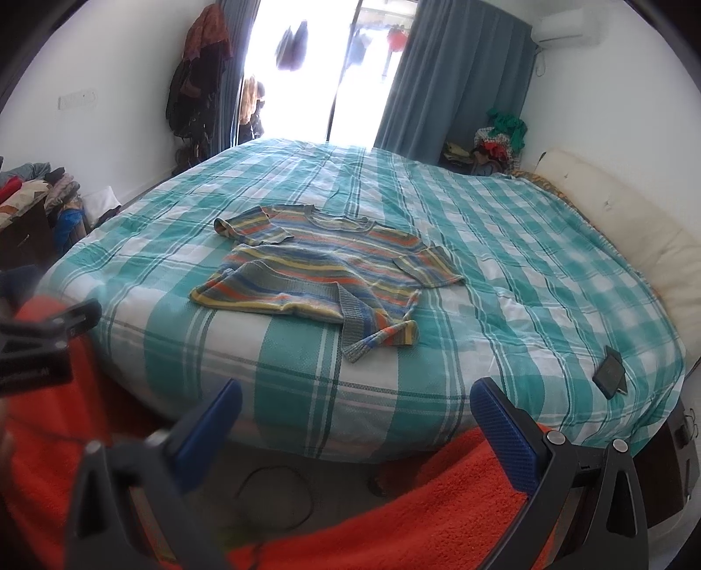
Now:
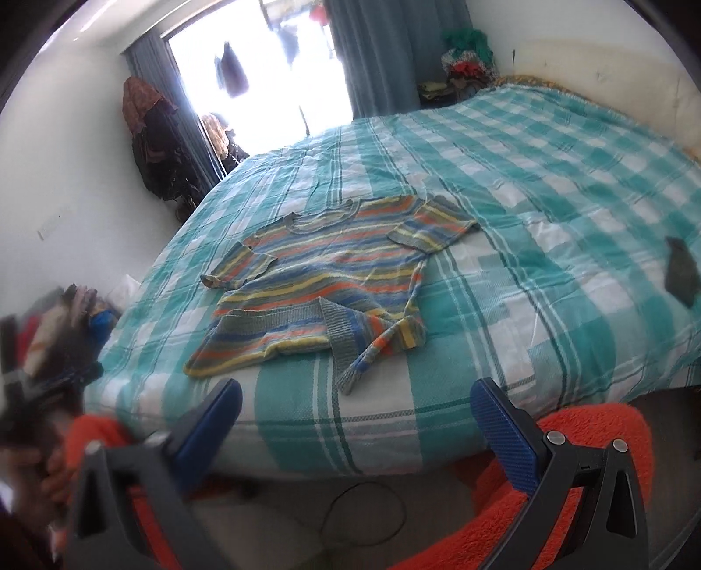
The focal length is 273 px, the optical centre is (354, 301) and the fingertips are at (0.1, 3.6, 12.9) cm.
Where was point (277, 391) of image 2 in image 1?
[286, 342]
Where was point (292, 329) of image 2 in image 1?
[308, 298]
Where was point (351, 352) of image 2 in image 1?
[357, 333]
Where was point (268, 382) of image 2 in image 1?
[278, 332]
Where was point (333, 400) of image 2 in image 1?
[336, 364]
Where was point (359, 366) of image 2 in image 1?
[370, 343]
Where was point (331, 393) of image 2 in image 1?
[335, 358]
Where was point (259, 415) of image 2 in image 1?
[264, 358]
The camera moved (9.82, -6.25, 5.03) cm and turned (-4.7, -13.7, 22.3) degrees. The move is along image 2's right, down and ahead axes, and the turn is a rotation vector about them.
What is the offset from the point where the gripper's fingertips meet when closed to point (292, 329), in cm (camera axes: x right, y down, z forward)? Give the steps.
Same point in image 1: (308, 298)
Lens distortion: small
Without the rotation = (308, 298) rotated by (4.7, 13.7, -22.3) degrees = (370, 281)
Disparity in x = 370 - 292 = 78 px
Pixels from centre = 370 - 354 = 16 px
Depth = (focal length * move right - pixels from centre * move ahead) / disparity = (273 * 9.82 - 16 * 5.03) / 78 = (2680.86 - 80.48) / 78 = 2600.38 / 78 = 33.3 cm
Right of the camera = (x - centre x) * depth / focal length = (292 - 354) * 33.3 / 273 = -7.6 cm
Down from the camera = (y - centre y) * depth / focal length = (329 - 301) * 33.3 / 273 = 3.4 cm
From the fingertips = (right, down, depth) - fingertips = (-7.6, 3.4, 33.3) - (0.1, 3.6, 12.9) = (-7.7, -0.2, 20.4) cm
Between the fingers? no
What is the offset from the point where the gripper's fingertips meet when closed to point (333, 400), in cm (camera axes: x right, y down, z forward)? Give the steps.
Same point in image 1: (336, 364)
Lens distortion: small
Without the rotation = (336, 364) rotated by (4.7, 13.7, -22.3) degrees = (421, 332)
Disparity in x = 421 - 333 = 88 px
Pixels from centre = 421 - 354 = 67 px
Depth = (focal length * move right - pixels from centre * move ahead) / disparity = (273 * 9.82 - 67 * 5.03) / 88 = (2680.86 - 337.01) / 88 = 2343.85 / 88 = 26.6 cm
Right of the camera: about -2.2 cm
Down from the camera: about 10.1 cm
From the fingertips = (right, down, depth) - fingertips = (-2.2, 10.1, 26.6) - (0.1, 3.6, 12.9) = (-2.3, 6.5, 13.7) cm
Between the fingers? no
